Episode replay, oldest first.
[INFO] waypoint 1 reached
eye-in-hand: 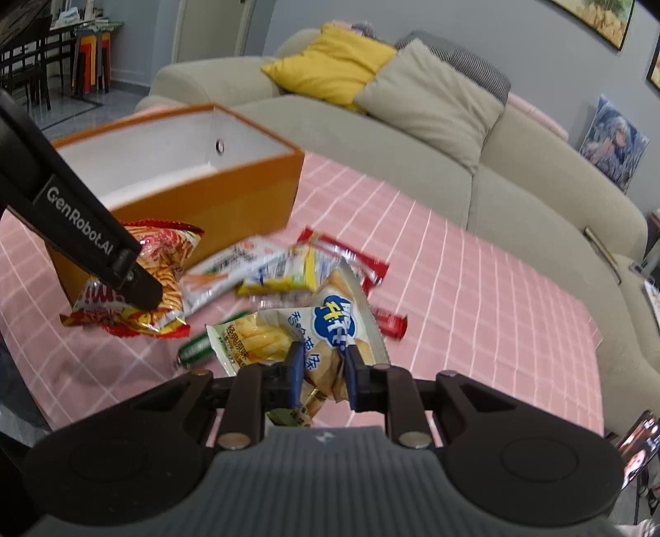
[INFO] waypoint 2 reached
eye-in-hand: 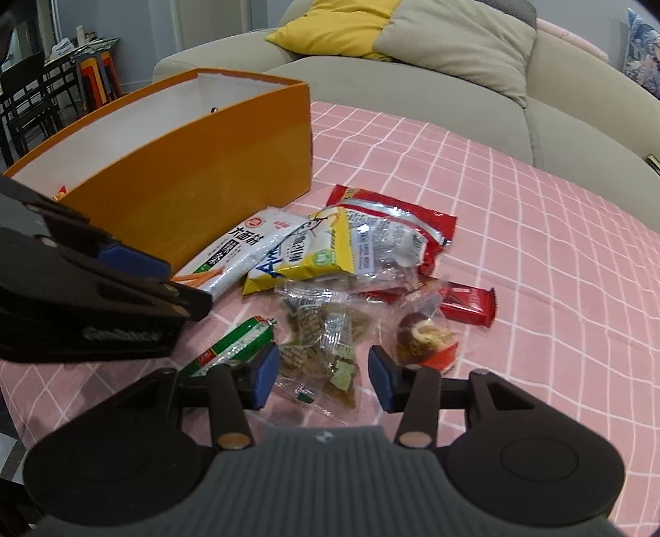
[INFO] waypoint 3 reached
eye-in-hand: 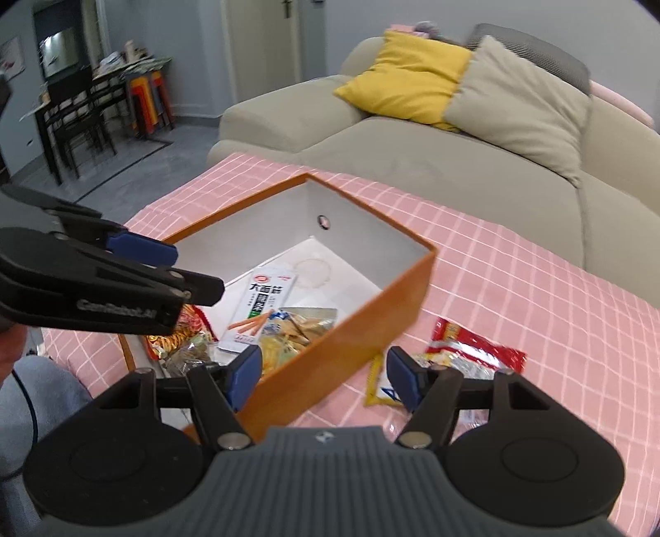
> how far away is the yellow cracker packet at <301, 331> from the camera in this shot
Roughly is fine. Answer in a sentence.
It's 11 inches away.
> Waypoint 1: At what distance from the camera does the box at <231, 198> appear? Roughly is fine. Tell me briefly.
Around 12 inches.
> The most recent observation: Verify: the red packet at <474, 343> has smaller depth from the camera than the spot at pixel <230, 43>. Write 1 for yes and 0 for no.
1
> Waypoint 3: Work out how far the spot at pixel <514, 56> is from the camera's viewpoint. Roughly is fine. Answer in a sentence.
It's 26 inches away.
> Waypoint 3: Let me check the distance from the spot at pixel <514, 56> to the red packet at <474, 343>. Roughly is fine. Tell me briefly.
Roughly 38 inches.
